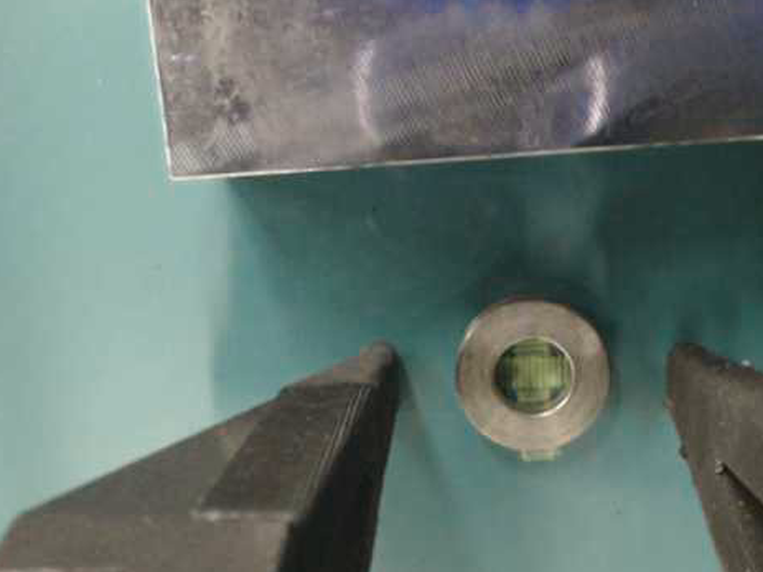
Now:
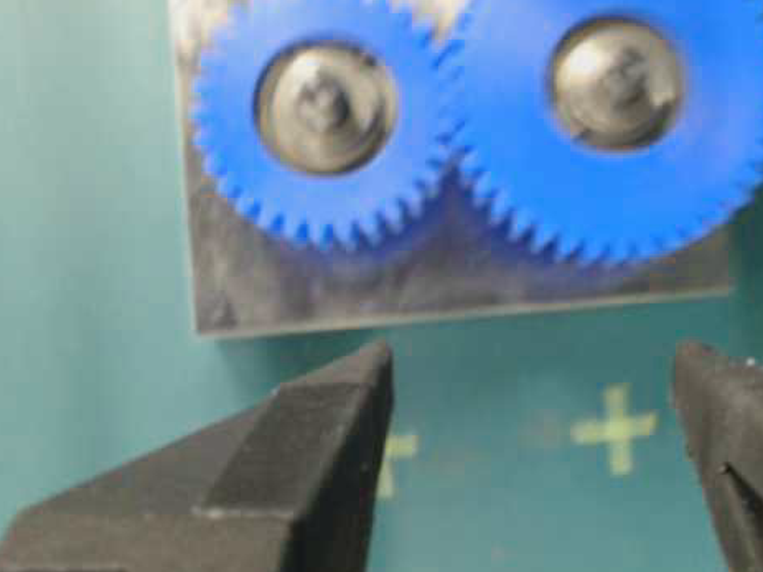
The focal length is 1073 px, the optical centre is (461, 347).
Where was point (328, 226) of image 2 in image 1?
out of view
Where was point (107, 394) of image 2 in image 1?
[20, 258]
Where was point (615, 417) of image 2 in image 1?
out of view
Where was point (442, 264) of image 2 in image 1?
[713, 16]
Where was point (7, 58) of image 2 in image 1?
out of view
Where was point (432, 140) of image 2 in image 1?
out of view
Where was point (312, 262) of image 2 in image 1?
[423, 8]
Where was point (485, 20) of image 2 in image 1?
out of view
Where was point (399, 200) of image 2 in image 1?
out of view
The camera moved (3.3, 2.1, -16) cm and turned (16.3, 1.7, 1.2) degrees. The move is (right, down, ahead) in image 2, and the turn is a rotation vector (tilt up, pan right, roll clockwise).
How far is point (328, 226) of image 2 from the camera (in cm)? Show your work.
Match in image 1: out of view, so can't triangulate
Estimated depth ≈ 26.3 cm
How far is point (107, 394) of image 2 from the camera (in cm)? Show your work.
Match in image 1: (20, 258)
Lens distortion: small
Without the rotation = (20, 258) rotated by (-16.3, -1.7, -1.2) degrees = (-25, 577)
Shift in y = 577 − 394 = 183 px
Pixels from centre = 577 − 347 = 230 px
Depth = (focal length × move down − pixels from centre × move ahead) ÷ shift = (1073 × 2.1 − 230 × (-16)) ÷ 183 = (2253.3 − (-3680)) ÷ 183 = 5933.3 ÷ 183 = 32.4 cm
